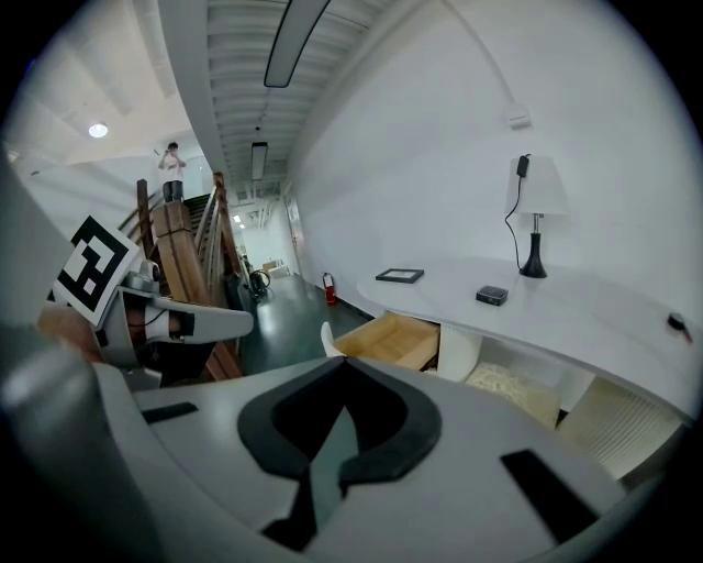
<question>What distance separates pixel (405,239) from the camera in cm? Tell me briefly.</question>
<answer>Estimated at 104.0 centimetres.</answer>
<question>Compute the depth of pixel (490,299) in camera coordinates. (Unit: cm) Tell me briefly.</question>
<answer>I'd estimate 31.6 centimetres.</answer>
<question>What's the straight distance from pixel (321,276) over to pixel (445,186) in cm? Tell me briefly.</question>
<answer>About 225.5 centimetres.</answer>
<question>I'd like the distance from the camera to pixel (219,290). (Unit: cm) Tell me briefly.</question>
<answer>Close to 140.8 centimetres.</answer>
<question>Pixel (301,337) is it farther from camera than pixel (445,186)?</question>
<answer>Yes</answer>
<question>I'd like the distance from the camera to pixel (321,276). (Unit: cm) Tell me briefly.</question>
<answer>270.2 centimetres, roughly.</answer>
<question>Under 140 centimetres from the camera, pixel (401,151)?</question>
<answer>Yes</answer>
